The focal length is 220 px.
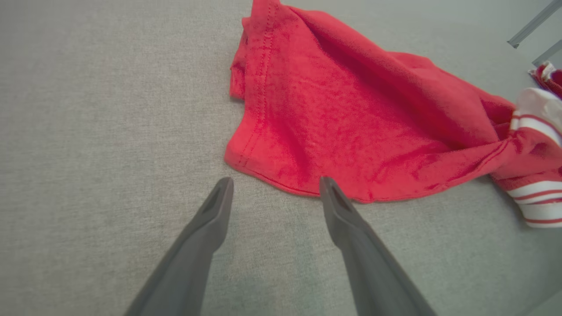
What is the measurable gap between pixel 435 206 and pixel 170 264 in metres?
0.21

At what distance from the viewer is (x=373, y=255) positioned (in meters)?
0.07

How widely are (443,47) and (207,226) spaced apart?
0.45 m

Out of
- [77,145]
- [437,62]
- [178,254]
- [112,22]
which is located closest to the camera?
[178,254]

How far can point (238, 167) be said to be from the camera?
0.15m

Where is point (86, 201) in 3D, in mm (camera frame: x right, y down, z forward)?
(-116, 19, 124)

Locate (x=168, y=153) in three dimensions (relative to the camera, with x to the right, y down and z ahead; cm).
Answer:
(-7.8, -1.1, 14.7)

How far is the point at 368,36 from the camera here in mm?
288

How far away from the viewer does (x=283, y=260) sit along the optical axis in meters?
0.14

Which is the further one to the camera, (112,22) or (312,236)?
(112,22)

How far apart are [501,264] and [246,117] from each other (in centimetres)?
25.8

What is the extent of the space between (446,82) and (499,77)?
295 mm

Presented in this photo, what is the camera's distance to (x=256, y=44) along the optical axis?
0.520 feet

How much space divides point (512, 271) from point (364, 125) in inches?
7.60

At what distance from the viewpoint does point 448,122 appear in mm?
172

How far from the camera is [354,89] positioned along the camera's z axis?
0.565 feet

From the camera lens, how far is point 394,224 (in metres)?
0.17

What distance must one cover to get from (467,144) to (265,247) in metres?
0.19

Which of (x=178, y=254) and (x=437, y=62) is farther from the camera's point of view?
(x=437, y=62)

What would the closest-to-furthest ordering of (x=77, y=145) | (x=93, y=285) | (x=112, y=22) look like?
1. (x=93, y=285)
2. (x=77, y=145)
3. (x=112, y=22)

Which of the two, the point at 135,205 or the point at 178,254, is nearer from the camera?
the point at 178,254

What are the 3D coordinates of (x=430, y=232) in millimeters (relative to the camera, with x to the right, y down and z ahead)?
(122, 52, 173)

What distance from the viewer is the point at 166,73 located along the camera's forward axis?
0.18 m
